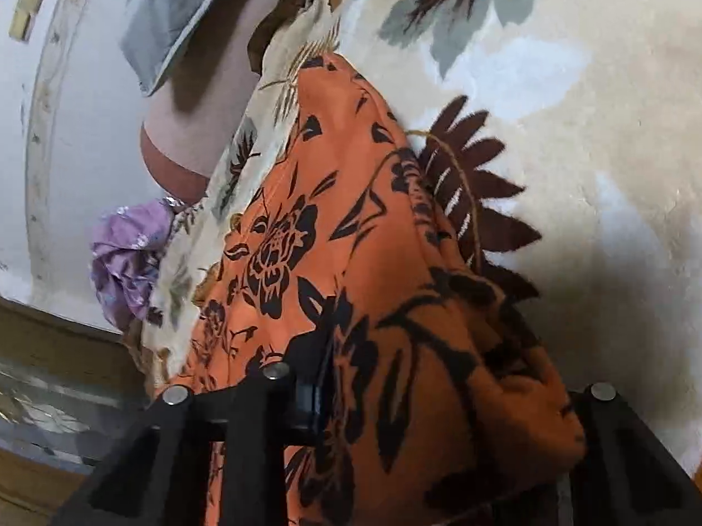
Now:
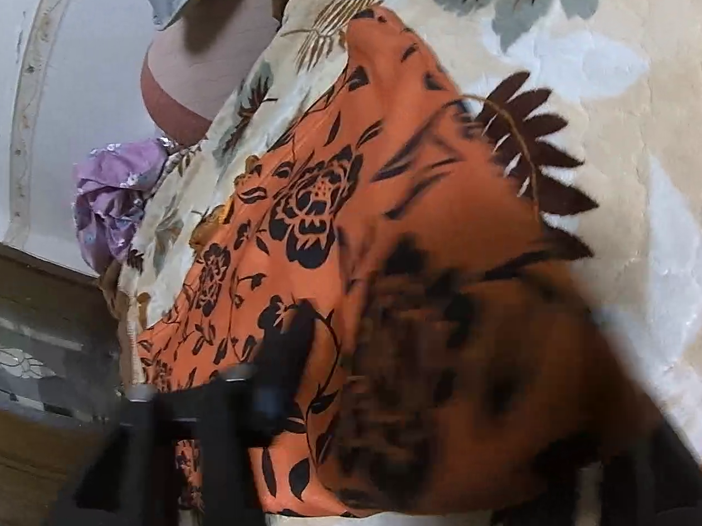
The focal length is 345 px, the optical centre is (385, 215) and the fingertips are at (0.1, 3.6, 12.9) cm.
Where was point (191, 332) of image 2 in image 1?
[197, 384]
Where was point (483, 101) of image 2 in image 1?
[425, 136]
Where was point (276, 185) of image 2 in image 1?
[255, 241]
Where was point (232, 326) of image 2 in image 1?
[231, 375]
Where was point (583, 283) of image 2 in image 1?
[528, 325]
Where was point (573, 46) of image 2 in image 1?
[508, 57]
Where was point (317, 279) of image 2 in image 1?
[280, 328]
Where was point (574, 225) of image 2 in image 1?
[517, 262]
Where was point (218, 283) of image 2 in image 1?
[216, 338]
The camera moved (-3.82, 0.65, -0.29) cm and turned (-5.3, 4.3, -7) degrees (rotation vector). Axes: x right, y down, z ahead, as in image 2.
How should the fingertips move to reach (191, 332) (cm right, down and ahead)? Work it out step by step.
Same point in image 1: (197, 384)
Lens distortion: too large to triangulate
Estimated depth ~ 27.6 cm
Right of the camera ~ -18.4 cm
Down from the camera ~ 11.1 cm
From the fingertips = (right, down, depth) - fingertips = (-18.4, 11.1, 27.6) - (0.1, 3.6, 12.9) = (-18.5, 7.5, 14.7) cm
Between the fingers? no
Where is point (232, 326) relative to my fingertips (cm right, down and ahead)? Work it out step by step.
Same point in image 1: (231, 375)
Lens distortion: too large to triangulate
Estimated depth ~ 22.5 cm
Right of the camera ~ -11.2 cm
Down from the camera ~ 8.1 cm
From the fingertips = (right, down, depth) - fingertips = (-11.2, 8.1, 22.5) - (0.1, 3.6, 12.9) = (-11.3, 4.5, 9.6) cm
Between the fingers? no
